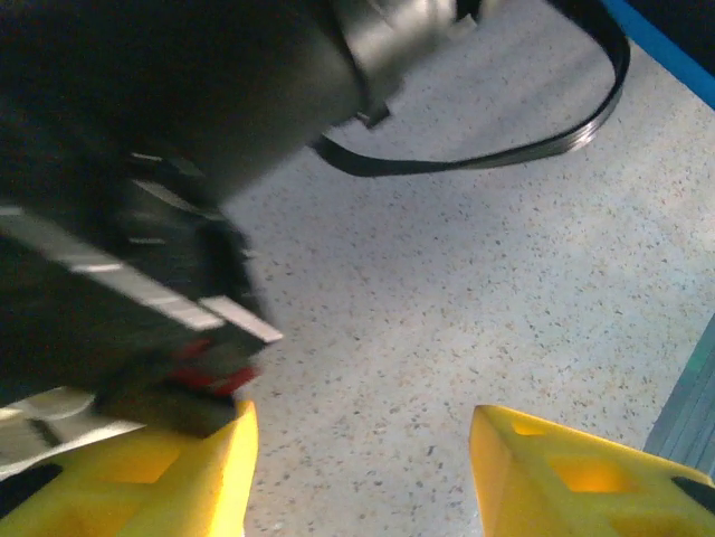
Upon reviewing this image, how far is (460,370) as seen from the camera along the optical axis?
0.849 ft

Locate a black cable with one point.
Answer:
[503, 157]

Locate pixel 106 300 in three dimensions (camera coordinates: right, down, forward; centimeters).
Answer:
(-2.6, 0.3, 4.5)

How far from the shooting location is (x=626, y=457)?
2.68 inches

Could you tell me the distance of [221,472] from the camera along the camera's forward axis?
0.239 ft

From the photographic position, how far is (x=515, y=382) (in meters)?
0.27

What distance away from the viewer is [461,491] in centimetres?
23.0

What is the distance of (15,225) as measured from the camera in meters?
0.04

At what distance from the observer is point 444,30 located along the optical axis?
66mm

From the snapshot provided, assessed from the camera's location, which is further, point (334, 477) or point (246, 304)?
point (334, 477)

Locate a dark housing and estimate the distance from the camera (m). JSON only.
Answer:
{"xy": [169, 147], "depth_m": 0.057}

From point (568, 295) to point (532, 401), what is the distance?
84 mm

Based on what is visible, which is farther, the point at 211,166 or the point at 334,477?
the point at 334,477

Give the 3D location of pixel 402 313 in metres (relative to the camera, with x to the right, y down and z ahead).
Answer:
(0.027, 0.028, 0.265)

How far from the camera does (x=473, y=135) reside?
0.34m

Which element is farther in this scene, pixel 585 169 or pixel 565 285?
pixel 585 169

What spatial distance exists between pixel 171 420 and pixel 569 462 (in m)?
0.06

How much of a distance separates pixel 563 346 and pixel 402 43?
26.9 cm

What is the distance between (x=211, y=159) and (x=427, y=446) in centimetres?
21.5
